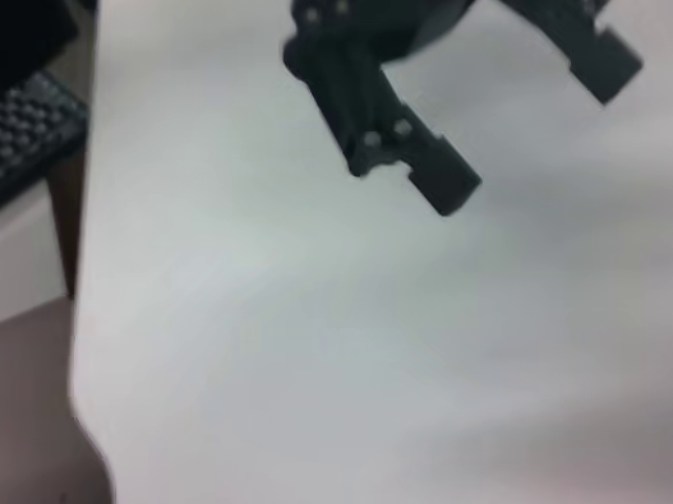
pixel (178, 156) camera depth: 42.3 centimetres.
pixel (146, 204) range from camera: 40.8 centimetres.
camera range to pixel (30, 299): 65.7 centimetres.
farther from lens, pixel (399, 305) or pixel (174, 13): Pixel (174, 13).
